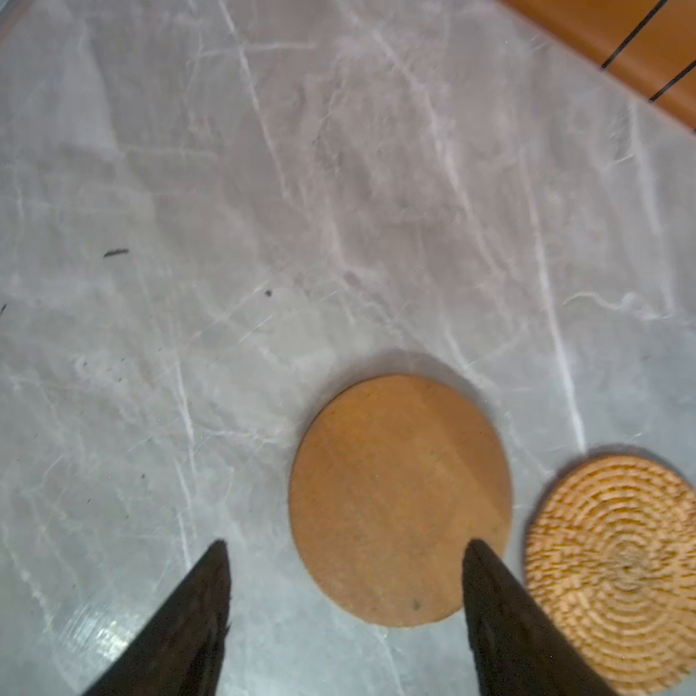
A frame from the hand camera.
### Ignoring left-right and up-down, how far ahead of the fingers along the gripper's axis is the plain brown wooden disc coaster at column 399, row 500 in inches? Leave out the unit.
2.9

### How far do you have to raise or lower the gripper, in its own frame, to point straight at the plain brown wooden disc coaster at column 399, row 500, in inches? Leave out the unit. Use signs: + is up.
-2.4

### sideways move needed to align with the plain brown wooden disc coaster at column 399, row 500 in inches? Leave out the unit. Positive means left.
-1.0

